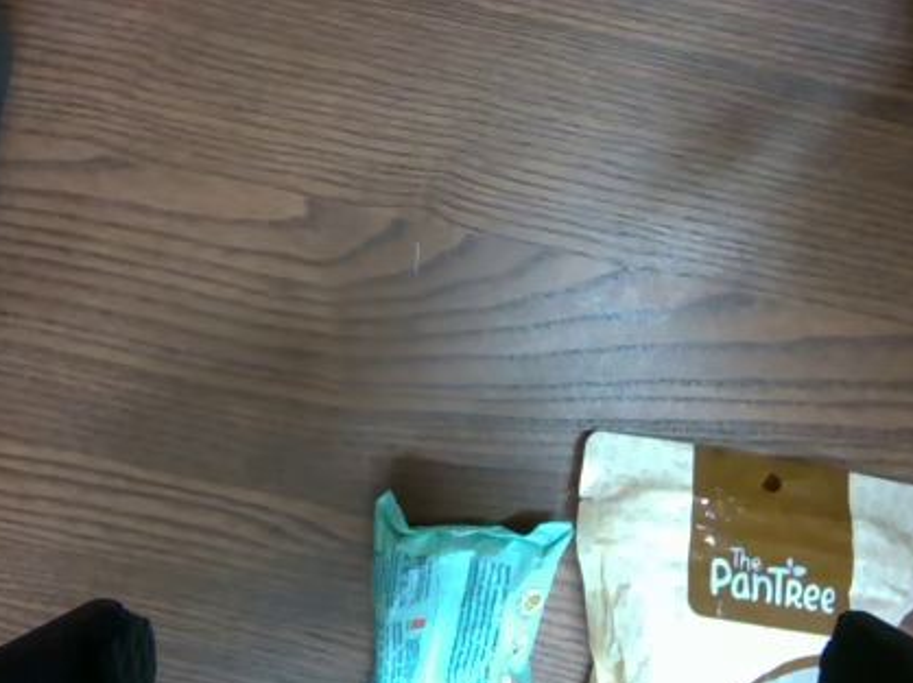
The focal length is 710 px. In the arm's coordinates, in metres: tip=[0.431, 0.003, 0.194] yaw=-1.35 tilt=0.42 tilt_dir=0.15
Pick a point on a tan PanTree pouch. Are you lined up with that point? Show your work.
Tan PanTree pouch: at (765, 577)
Going straight down, the gripper lands at: (462, 455)
Error right in the picture ≈ 0.117 m
Error up in the picture ≈ -0.043 m
Picture right, in the arm's axes = (cos(yaw), sin(yaw)) = (cos(-1.35), sin(-1.35)) = (0.219, -0.976)
Picture up, in the arm's axes = (-sin(yaw), cos(yaw)) = (0.976, 0.219)
Move = error right × picture right + error up × picture up = 0.117 × (0.219, -0.976) + (-0.043) × (0.976, 0.219) = (-0.016, -0.124) m
Target = tip + move = (0.431, 0.003) + (-0.016, -0.124) = (0.415, -0.121) m
Distance to move = √((-0.016)² + (-0.124)²) = 0.125 m
Lined up (within 0.02 m)? 0.125 ≥ 0.02, so no
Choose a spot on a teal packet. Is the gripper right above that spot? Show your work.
Teal packet: at (444, 640)
Going straight down, the gripper lands at: (462, 455)
Error right in the picture ≈ -0.006 m
Error up in the picture ≈ -0.069 m
Picture right, in the arm's axes = (cos(yaw), sin(yaw)) = (cos(-1.35), sin(-1.35)) = (0.219, -0.976)
Picture up, in the arm's axes = (-sin(yaw), cos(yaw)) = (0.976, 0.219)
Move = error right × picture right + error up × picture up = -0.006 × (0.219, -0.976) + (-0.069) × (0.976, 0.219) = (-0.069, -0.009) m
Target = tip + move = (0.431, 0.003) + (-0.069, -0.009) = (0.362, -0.006) m
Distance to move = √((-0.069)² + (-0.009)²) = 0.070 m
Lined up (within 0.02 m)? 0.070 ≥ 0.02, so no
